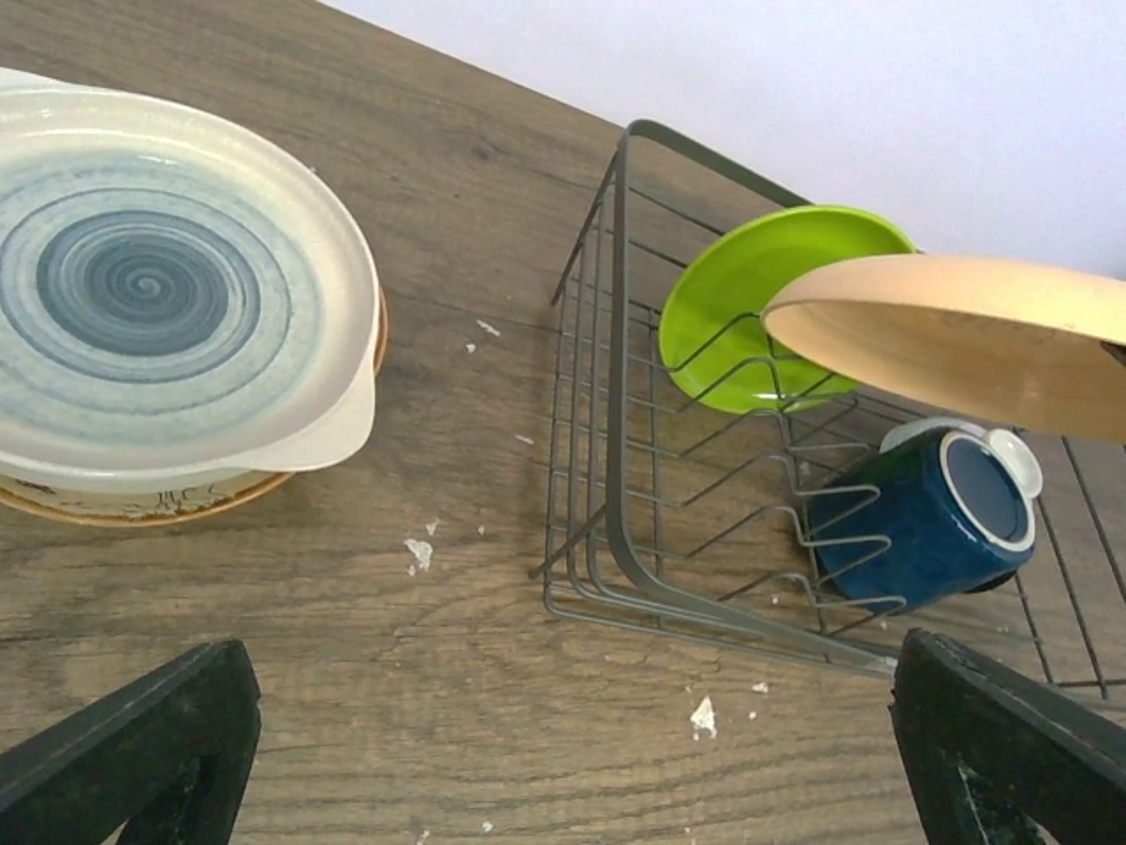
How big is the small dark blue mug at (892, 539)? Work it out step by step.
Actual size ≈ 11.4 cm
Opposite edges: (826, 573), (1013, 479)
Apparent size = √((1013 - 826)² + (573 - 479)²) = 209 px
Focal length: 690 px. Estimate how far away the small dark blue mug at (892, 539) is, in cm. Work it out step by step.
Depth = focal length × actual size / apparent size = 690 × 11.4 / 209 = 37.6 cm
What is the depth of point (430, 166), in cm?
43.2
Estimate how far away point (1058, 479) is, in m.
0.621
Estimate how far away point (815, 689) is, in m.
0.382
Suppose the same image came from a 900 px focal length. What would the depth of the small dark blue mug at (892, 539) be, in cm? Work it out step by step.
Depth = focal length × actual size / apparent size = 900 × 11.4 / 209 = 49.1 cm
